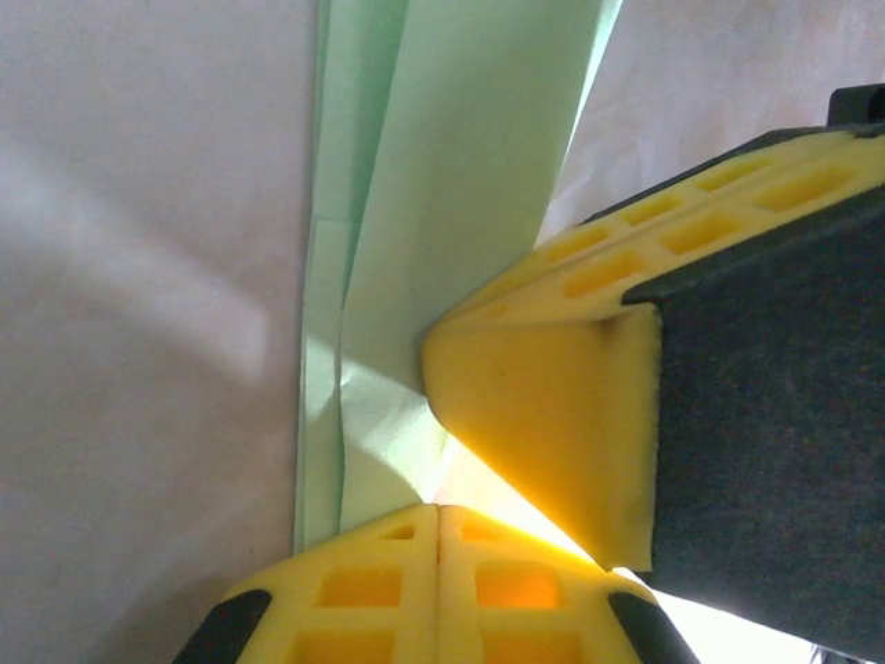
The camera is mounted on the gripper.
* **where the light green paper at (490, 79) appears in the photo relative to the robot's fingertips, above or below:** above
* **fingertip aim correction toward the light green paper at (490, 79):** 1 cm right, 7 cm up
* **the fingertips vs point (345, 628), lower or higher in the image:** higher
